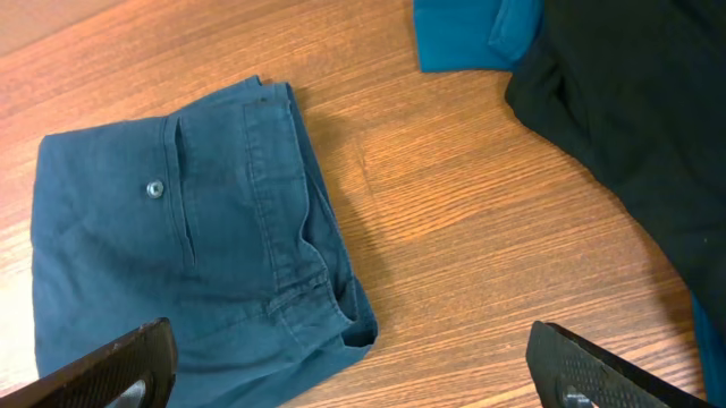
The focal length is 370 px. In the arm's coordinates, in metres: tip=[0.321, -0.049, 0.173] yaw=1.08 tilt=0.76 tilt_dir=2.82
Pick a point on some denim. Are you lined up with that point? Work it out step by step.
Denim: at (218, 256)
Going straight down, the gripper lands at: (399, 329)
Offset right in the picture ~ -0.127 m
Offset up in the picture ~ 0.049 m
Picture right, in the arm's axes = (cos(yaw), sin(yaw)) = (cos(1.08), sin(1.08)) = (0.471, 0.882)
Picture up, in the arm's axes = (-sin(yaw), cos(yaw)) = (-0.882, 0.471)
Move = offset right * picture right + offset up * picture up = -0.127 * (0.471, 0.882) + 0.049 * (-0.882, 0.471) = (-0.103, -0.089) m
New position = tip + move = (0.321, -0.049) + (-0.103, -0.089) = (0.218, -0.138) m
Length of the move = sqrt((-0.103)**2 + (-0.089)**2) = 0.136 m
Lined up (within 0.02 m)? 0.136 >= 0.02, so no
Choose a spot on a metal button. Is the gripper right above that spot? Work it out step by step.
Metal button: at (154, 187)
Going straight down, the gripper lands at: (399, 329)
Offset right in the picture ~ -0.181 m
Offset up in the picture ~ 0.102 m
Picture right, in the arm's axes = (cos(yaw), sin(yaw)) = (cos(1.08), sin(1.08)) = (0.471, 0.882)
Picture up, in the arm's axes = (-sin(yaw), cos(yaw)) = (-0.882, 0.471)
Move = offset right * picture right + offset up * picture up = -0.181 * (0.471, 0.882) + 0.102 * (-0.882, 0.471) = (-0.175, -0.112) m
New position = tip + move = (0.321, -0.049) + (-0.175, -0.112) = (0.146, -0.161) m
Length of the move = sqrt((-0.175)**2 + (-0.112)**2) = 0.208 m
Lined up (within 0.02 m)? 0.208 >= 0.02, so no
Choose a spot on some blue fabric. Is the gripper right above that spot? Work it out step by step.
Blue fabric: at (474, 33)
Going straight down, the gripper lands at: (399, 329)
Offset right in the picture ~ 0.072 m
Offset up in the picture ~ 0.243 m
Picture right, in the arm's axes = (cos(yaw), sin(yaw)) = (cos(1.08), sin(1.08)) = (0.471, 0.882)
Picture up, in the arm's axes = (-sin(yaw), cos(yaw)) = (-0.882, 0.471)
Move = offset right * picture right + offset up * picture up = 0.072 * (0.471, 0.882) + 0.243 * (-0.882, 0.471) = (-0.180, 0.178) m
New position = tip + move = (0.321, -0.049) + (-0.180, 0.178) = (0.141, 0.129) m
Length of the move = sqrt((-0.180)**2 + 0.178**2) = 0.253 m
Lined up (within 0.02 m)? 0.253 >= 0.02, so no
